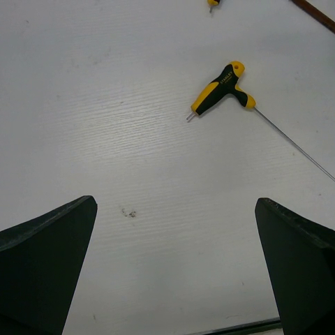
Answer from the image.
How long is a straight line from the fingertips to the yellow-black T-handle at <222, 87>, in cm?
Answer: 19.6 cm.
